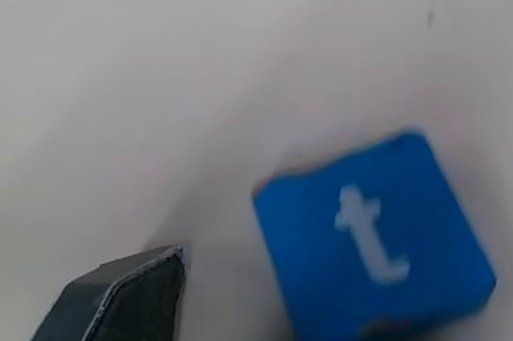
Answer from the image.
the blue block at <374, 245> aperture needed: 3.0 centimeters
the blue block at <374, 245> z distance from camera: 9.4 centimeters
